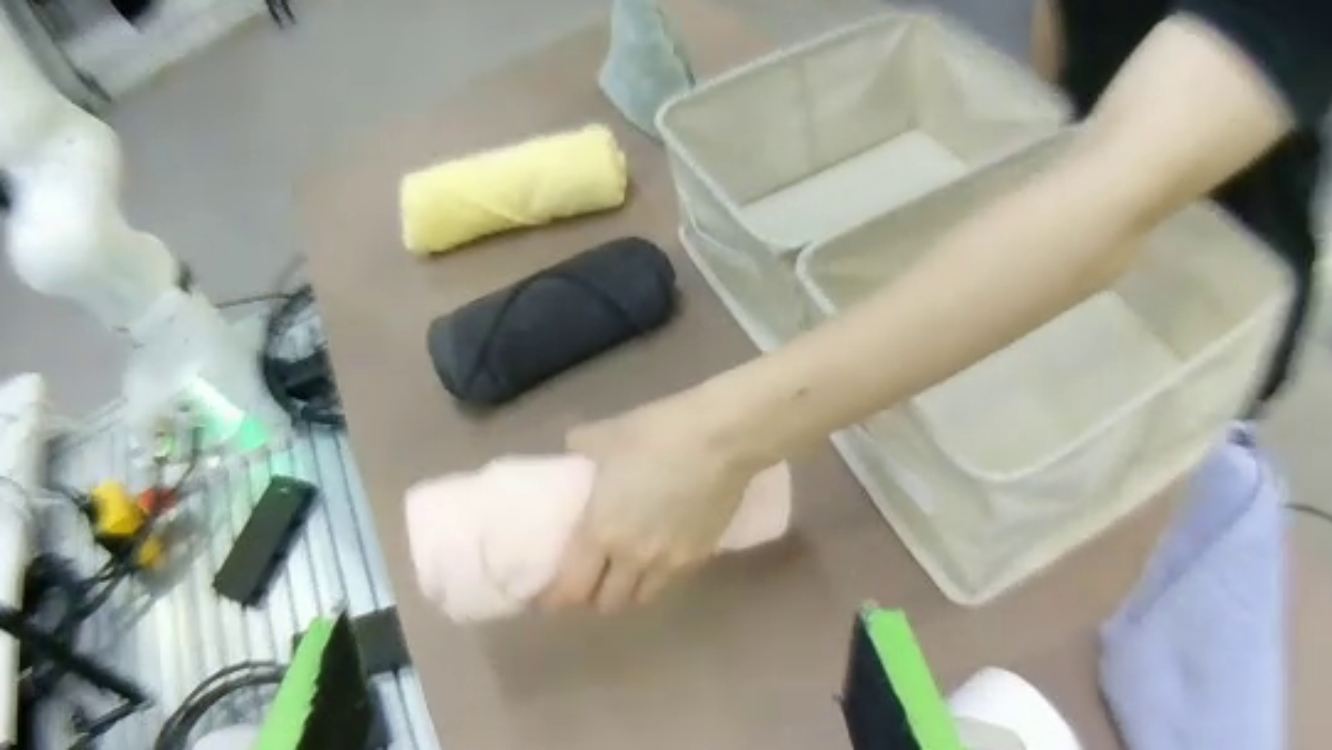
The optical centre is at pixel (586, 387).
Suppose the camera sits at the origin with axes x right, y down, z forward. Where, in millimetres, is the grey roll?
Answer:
(12, -75, 715)
